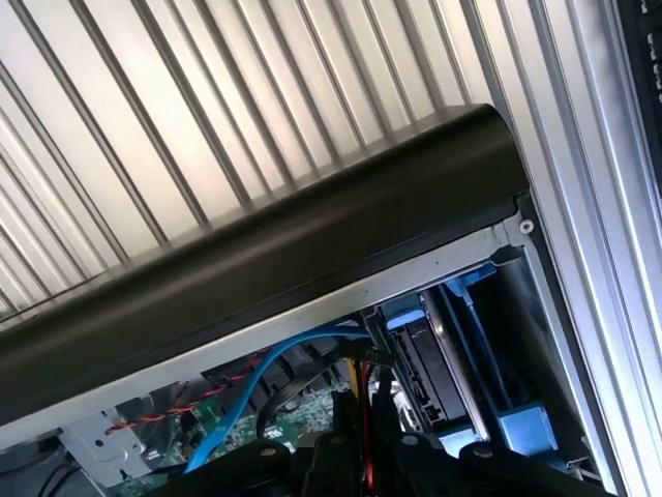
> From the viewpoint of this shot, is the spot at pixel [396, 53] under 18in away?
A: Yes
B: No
A
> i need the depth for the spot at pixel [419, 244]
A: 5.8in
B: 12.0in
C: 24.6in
A
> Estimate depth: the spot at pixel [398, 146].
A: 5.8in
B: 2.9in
A
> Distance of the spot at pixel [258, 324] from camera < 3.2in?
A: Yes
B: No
B
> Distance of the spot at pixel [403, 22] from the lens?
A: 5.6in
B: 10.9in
B
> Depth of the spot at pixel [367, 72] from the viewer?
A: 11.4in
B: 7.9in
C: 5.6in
A
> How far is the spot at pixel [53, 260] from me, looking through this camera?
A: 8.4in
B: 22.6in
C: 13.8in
C
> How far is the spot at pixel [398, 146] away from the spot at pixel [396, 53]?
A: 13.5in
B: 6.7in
B
